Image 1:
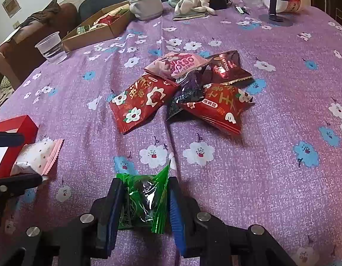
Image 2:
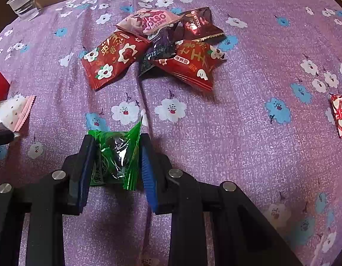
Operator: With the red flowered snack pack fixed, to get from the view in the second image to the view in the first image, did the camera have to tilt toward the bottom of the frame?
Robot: no
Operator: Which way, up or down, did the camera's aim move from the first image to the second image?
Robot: down
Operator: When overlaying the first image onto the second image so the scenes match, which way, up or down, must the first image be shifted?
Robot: up
